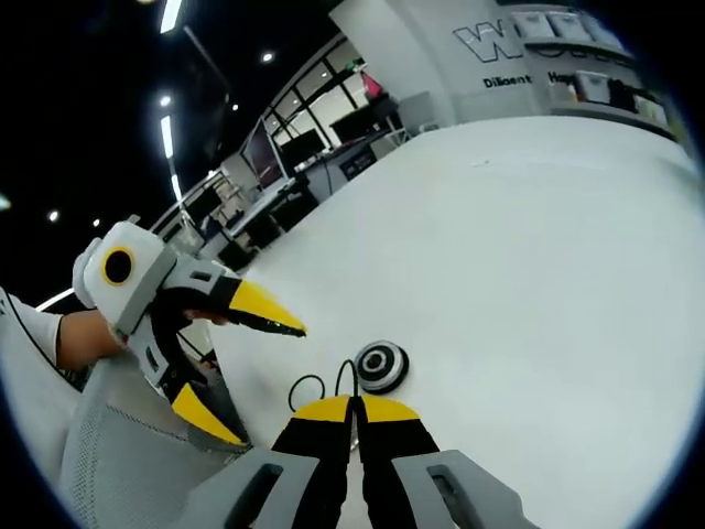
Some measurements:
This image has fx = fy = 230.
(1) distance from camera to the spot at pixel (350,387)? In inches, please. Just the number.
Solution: 7.2
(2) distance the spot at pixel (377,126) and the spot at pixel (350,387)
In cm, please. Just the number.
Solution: 268.9
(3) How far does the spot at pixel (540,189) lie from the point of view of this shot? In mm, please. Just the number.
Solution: 238
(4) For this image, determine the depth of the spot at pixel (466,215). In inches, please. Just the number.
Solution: 11.1
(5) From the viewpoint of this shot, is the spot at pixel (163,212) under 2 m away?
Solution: Nope.
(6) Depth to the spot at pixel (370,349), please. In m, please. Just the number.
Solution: 0.180
